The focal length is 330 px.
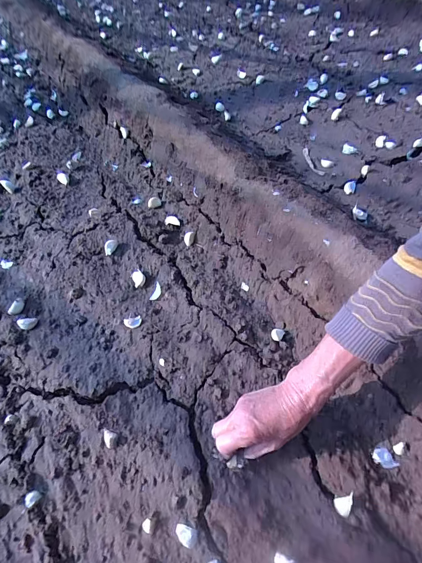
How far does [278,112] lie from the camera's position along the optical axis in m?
1.037

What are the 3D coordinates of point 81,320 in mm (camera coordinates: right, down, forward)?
(-245, 74, 629)

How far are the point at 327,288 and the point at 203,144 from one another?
0.468m

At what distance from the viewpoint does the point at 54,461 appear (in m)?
0.478

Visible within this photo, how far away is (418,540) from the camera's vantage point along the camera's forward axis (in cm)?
40.7

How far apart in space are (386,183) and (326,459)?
64.6 cm

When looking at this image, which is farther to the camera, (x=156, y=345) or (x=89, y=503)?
(x=156, y=345)

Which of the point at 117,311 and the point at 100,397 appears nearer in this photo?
the point at 100,397

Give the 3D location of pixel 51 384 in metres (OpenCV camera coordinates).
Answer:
(-0.260, 0.169, 0.541)

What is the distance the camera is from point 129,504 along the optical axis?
0.445 metres

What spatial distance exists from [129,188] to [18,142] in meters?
0.433

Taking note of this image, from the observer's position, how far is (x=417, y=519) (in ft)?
1.377

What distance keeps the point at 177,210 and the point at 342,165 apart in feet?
1.440

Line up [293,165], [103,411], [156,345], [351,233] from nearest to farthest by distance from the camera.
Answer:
[103,411] < [156,345] < [351,233] < [293,165]

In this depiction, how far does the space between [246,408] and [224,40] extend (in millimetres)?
1632

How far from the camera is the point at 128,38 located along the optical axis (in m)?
1.566

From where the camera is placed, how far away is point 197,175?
2.547ft

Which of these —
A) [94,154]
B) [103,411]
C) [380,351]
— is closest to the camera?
[380,351]

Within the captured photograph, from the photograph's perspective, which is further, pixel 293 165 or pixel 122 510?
pixel 293 165

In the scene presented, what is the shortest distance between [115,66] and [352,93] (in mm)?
789

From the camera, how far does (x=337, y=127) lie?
3.124 ft

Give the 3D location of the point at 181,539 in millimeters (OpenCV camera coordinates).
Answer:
(-37, 323, 416)

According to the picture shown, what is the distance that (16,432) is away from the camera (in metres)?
0.503
